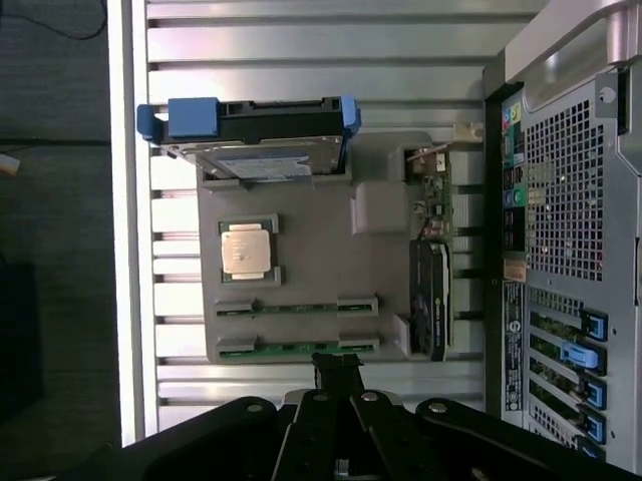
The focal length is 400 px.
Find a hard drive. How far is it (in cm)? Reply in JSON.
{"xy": [253, 142], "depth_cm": 21.6}
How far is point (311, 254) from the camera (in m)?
0.36
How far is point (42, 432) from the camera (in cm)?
125.1
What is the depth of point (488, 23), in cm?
36.6
